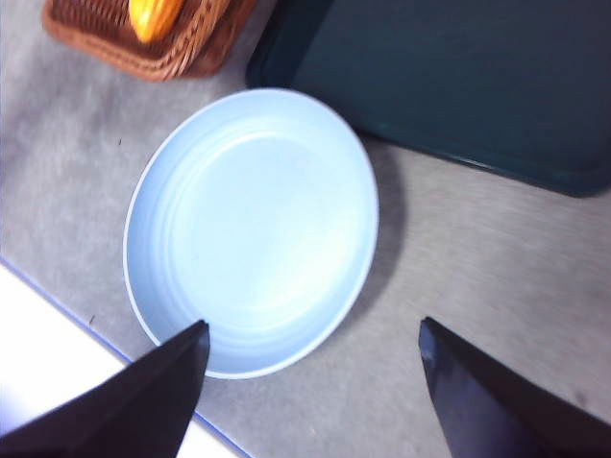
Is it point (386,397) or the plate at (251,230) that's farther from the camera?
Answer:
the plate at (251,230)
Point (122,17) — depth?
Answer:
16.1 inches
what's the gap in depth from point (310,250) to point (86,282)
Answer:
3.1 inches
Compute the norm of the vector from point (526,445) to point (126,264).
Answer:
11.4 inches
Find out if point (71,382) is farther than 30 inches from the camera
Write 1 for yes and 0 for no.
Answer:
0
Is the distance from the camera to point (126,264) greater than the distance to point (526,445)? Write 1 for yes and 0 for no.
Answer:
1
